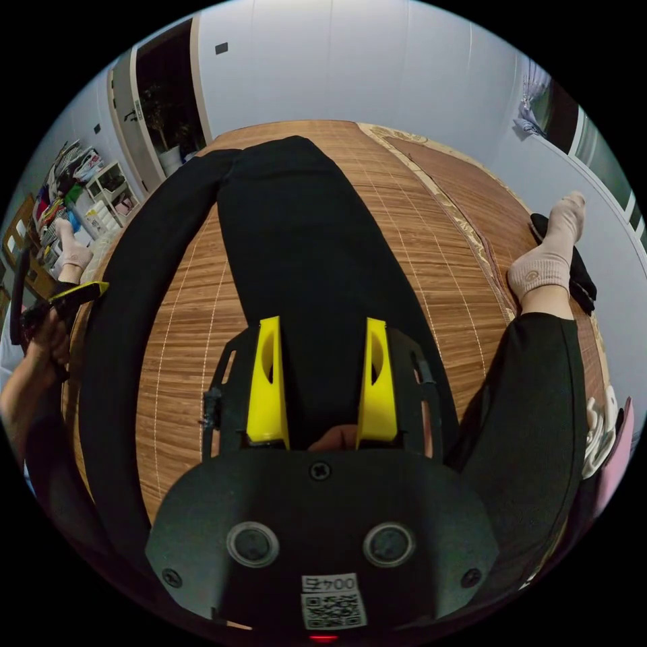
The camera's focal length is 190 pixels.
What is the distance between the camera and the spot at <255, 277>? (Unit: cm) approximately 24.7cm
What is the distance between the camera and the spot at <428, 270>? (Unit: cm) approximately 26.7cm
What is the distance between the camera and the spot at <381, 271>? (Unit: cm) approximately 25.4cm
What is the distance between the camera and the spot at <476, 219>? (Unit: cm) approximately 35.9cm
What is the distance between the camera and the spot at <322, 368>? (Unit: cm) approximately 20.1cm
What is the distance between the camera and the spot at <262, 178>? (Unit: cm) approximately 34.8cm
